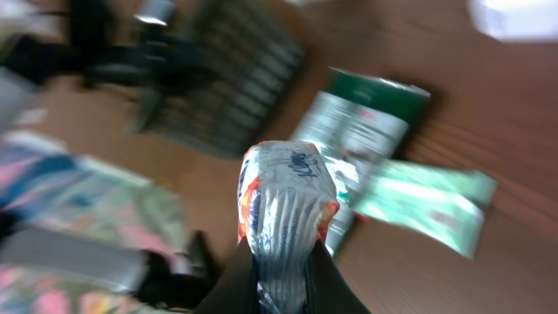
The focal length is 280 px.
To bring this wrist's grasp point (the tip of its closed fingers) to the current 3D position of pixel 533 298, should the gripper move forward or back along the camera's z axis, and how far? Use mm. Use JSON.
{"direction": "forward", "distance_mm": 141}

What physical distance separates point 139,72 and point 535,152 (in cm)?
47.6

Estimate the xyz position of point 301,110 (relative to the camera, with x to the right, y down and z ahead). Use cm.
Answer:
(5.6, -10.3, 64.3)

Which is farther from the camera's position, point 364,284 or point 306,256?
point 364,284

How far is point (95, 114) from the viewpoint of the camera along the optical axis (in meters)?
0.89

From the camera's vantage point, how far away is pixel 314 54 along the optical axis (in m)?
0.71

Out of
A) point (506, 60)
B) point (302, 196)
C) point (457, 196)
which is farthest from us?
point (506, 60)

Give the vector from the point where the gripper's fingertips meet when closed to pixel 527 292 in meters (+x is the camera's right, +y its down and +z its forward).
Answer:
(0.214, 0.082, 0.145)

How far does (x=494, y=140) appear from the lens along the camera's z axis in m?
0.31

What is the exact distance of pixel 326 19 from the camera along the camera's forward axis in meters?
0.74

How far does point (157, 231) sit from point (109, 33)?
870 mm

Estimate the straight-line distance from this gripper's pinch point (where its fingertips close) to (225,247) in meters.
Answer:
0.58

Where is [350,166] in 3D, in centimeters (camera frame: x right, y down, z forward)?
(10.1, 1.4, 38.3)

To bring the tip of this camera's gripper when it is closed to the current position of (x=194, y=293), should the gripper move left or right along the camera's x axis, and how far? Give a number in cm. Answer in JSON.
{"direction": "left", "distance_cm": 15.8}

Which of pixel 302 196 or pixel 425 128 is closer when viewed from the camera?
pixel 302 196

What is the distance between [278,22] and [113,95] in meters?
0.59

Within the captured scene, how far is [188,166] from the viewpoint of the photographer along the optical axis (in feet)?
3.50

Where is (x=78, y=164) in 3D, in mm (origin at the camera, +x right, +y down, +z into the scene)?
(-649, 29, 917)

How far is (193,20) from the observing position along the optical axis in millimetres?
537

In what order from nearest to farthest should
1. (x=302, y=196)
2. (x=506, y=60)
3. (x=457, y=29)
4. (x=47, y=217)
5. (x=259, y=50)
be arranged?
(x=302, y=196)
(x=506, y=60)
(x=457, y=29)
(x=259, y=50)
(x=47, y=217)

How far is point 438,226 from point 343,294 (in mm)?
293

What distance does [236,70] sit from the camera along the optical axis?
62.0 cm

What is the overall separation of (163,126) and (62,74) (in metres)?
0.22

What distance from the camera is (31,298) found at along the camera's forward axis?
100.8cm

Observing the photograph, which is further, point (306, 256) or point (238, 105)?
point (238, 105)

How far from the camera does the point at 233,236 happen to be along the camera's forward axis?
633 millimetres

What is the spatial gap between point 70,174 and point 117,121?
9.12 inches
